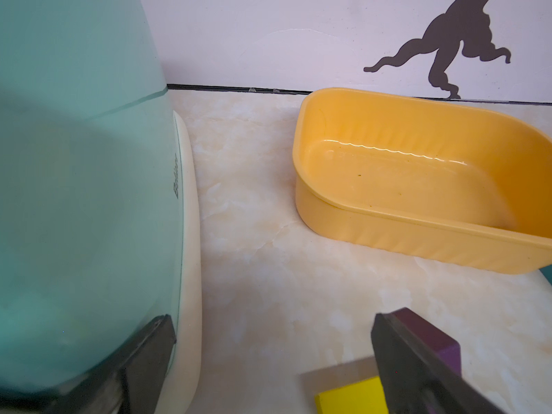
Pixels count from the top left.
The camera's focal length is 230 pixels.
The yellow block at pixel column 349, row 397: offset from the fingertips, in the hand frame?

5 centimeters right / 7 centimeters down / 1 centimeter forward

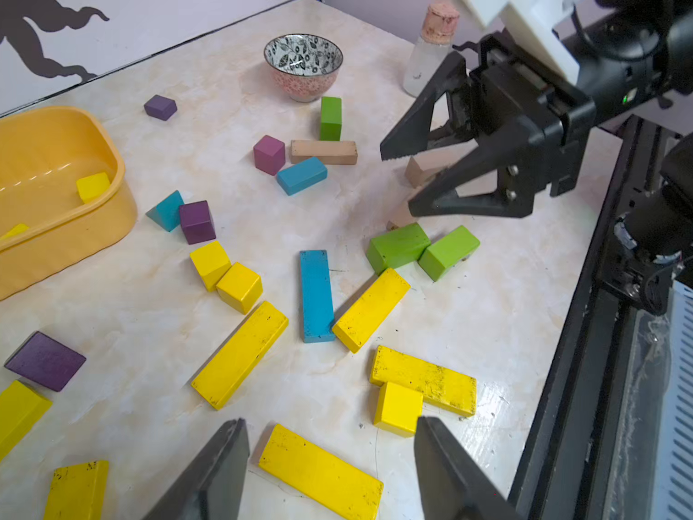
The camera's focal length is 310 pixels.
The yellow building blocks at pixel column 321, row 475: offset from the fingertips, in the hand frame?

0 centimeters left / 14 centimeters down / 7 centimeters forward

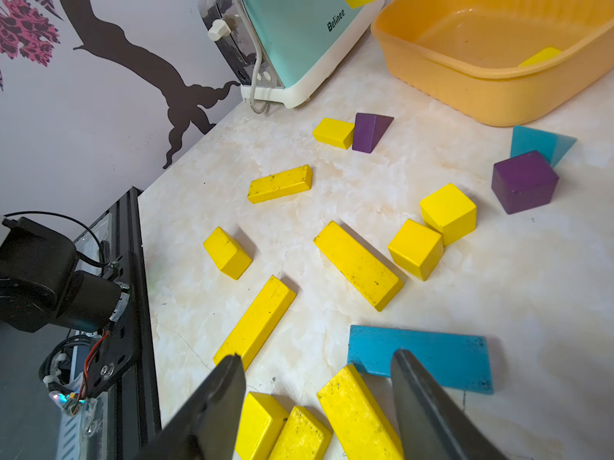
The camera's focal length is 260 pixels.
The toaster at pixel column 296, row 44: offset from the fingertips, in the hand frame?

3 centimeters left / 14 centimeters up / 39 centimeters forward

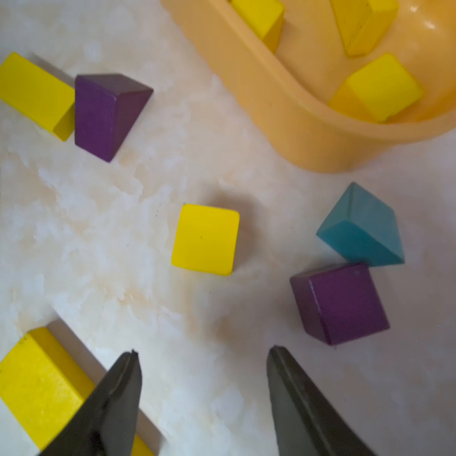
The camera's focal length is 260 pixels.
The small yellow cube at pixel column 205, row 238: offset from the fingertips, in the hand frame?

0 centimeters left / 2 centimeters up / 5 centimeters forward

